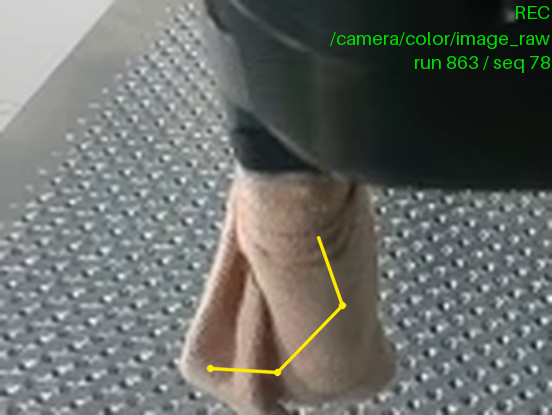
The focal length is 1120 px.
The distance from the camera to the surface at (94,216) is 0.766 m.
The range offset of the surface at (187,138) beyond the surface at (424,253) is 0.117 m.
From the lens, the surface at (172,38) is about 0.932 m away.
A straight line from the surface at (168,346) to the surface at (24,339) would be 0.084 m long.
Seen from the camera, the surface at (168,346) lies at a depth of 0.665 m.
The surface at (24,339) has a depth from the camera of 0.682 m.
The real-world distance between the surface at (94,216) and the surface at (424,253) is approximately 0.218 m.
